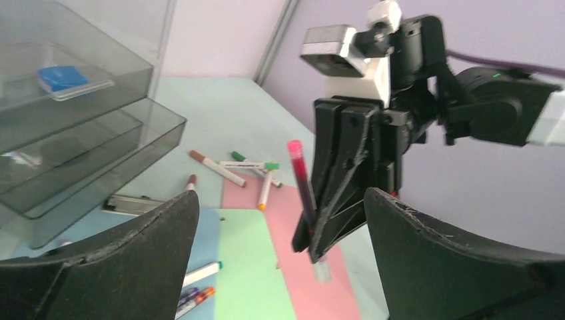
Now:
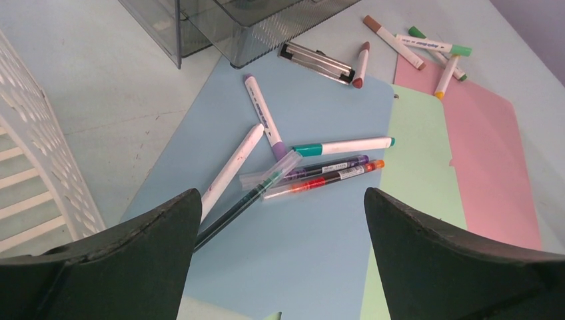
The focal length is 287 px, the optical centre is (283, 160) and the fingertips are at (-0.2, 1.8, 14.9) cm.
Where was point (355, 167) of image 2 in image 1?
[186, 303]
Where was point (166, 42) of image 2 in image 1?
out of view
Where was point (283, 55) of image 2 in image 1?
[106, 208]
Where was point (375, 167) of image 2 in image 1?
[206, 296]
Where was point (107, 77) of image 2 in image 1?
out of view
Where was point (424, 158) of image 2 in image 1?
[253, 270]
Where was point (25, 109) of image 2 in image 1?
out of view
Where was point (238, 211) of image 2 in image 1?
out of view
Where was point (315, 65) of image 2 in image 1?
[139, 211]
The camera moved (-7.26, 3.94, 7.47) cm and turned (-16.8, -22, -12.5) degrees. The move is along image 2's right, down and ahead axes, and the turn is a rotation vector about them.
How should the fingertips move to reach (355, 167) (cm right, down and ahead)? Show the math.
Match in image 1: (186, 303)
Lens distortion: small
Corrected for the turn = (186, 303) rotated by (16.8, 22, 12.5) degrees = (287, 194)
Disparity in x = 287 − 355 = -68 px
Pixels from centre = 287 − 283 = 4 px
Depth = (focal length × move right − pixels from centre × move ahead) ÷ disparity = (287 × (-7.26) − 4 × 7.47) ÷ (-68) = (-2083.62 − 29.88) ÷ (-68) = -2113.5 ÷ (-68) = 31.1 cm
Right of the camera = (x − centre x) × depth ÷ focal length = (355 − 283) × 31.1 ÷ 287 = 7.8 cm
Down from the camera = (y − centre y) × depth ÷ focal length = (167 − 160) × 31.1 ÷ 287 = 0.8 cm
From the fingertips = (right, down, depth) − fingertips = (7.8, 0.8, 31.1) − (-0.2, 1.8, 14.9) = (8.0, -1.0, 16.2) cm
Between the fingers? no
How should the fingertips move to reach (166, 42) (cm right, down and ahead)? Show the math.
Match in image 1: out of view, so can't triangulate
Depth by eye ≈ 30.2 cm
Right of the camera ≈ -12.4 cm
Down from the camera ≈ -12.6 cm
From the fingertips = (right, down, depth) − fingertips = (-12.4, -12.6, 30.2) − (-0.2, 1.8, 14.9) = (-12.2, -14.4, 15.3) cm
Between the fingers? no
